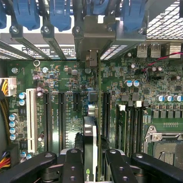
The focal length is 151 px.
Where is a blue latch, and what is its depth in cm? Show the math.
Location: (26, 13)
Opposite edges: (16, 16), (38, 11)
Size in the image = √((38 - 16)² + (16 - 11)²) = 23 px
Physical size ≈ 1.3 cm
Depth = focal length · physical size / size in the image = 151 · 1.3 / 23 = 8.5 cm
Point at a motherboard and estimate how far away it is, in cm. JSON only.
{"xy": [64, 76], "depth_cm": 20.7}
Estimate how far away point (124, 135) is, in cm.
19.8
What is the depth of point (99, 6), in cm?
8.6
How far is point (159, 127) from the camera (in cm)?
21.6
